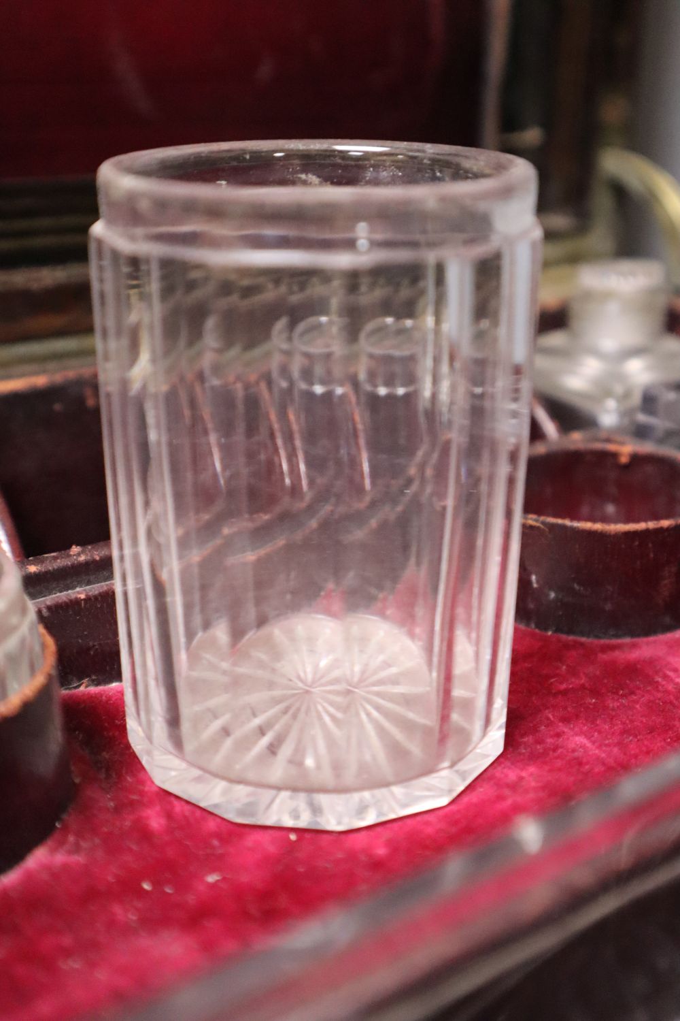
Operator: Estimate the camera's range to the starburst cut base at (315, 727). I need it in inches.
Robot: Close to 8.4 in.
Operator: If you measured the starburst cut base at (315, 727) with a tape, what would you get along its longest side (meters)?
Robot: It comes to about 0.053 m.
